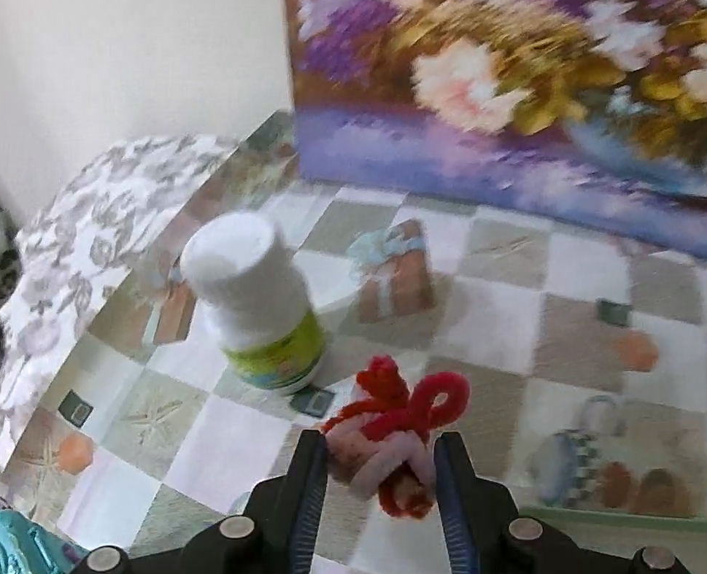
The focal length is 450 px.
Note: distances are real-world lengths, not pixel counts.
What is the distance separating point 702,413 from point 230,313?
0.273 m

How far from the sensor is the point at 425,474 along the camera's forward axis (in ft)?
0.373

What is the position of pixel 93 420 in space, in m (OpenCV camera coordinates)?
(-0.182, 0.088, 0.263)

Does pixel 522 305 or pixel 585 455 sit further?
pixel 522 305

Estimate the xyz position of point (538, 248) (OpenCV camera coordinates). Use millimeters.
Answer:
(135, -30, 309)

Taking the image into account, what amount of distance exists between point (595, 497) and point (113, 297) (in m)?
0.350

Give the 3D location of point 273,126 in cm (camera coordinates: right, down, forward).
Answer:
(-8.5, -17.1, 45.2)

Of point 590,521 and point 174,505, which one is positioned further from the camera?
point 174,505

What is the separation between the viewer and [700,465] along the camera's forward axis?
0.181 metres

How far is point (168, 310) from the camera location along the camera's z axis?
321 millimetres

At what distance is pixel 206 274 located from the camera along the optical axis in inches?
7.62

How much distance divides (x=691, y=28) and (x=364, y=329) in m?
0.311

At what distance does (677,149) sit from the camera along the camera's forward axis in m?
0.251

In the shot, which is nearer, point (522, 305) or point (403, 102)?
point (522, 305)

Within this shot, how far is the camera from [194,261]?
20.2 centimetres

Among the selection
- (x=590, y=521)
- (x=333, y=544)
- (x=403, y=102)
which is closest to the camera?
(x=590, y=521)

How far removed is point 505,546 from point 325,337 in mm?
226

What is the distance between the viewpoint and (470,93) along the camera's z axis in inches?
11.93

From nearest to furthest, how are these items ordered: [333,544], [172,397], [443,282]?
[333,544], [172,397], [443,282]

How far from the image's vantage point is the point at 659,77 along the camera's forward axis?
0.759ft

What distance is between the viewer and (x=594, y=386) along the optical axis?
229 mm

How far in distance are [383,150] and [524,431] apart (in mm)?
246

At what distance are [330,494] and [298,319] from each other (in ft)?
0.306
